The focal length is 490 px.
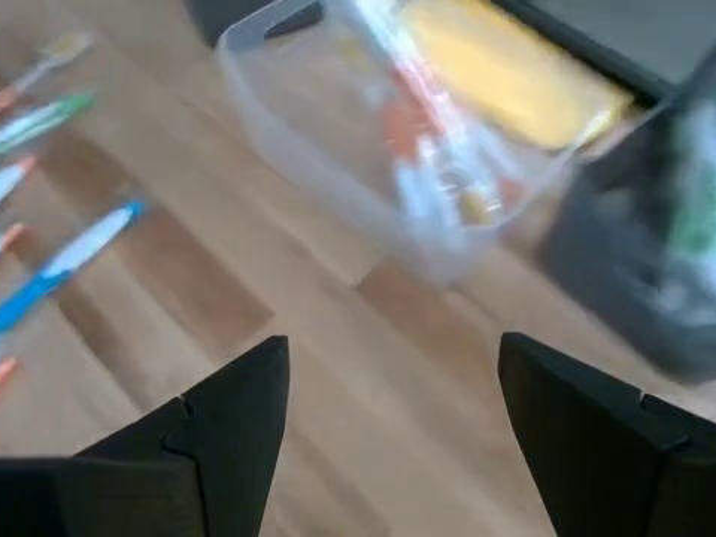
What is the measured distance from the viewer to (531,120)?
0.37 meters

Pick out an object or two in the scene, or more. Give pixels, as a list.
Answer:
- clear bin [363, 134]

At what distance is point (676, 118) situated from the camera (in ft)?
1.05

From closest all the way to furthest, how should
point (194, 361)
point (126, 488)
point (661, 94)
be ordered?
point (126, 488)
point (194, 361)
point (661, 94)

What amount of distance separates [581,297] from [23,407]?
31.9 centimetres

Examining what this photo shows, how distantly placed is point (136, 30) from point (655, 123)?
41.0cm

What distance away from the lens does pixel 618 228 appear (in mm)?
236

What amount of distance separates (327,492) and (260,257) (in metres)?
0.14

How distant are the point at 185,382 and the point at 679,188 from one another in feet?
1.05

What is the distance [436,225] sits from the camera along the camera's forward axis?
0.28 meters

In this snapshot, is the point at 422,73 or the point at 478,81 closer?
the point at 422,73

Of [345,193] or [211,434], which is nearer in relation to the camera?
[211,434]

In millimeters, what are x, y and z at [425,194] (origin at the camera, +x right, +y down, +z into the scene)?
(40, -44, 285)

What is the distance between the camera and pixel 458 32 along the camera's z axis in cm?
40.7

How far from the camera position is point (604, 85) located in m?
0.39

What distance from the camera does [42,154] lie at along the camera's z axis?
1.086ft

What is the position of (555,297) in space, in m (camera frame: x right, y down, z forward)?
(0.122, 0.018, 0.297)

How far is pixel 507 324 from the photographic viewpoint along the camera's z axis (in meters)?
0.29
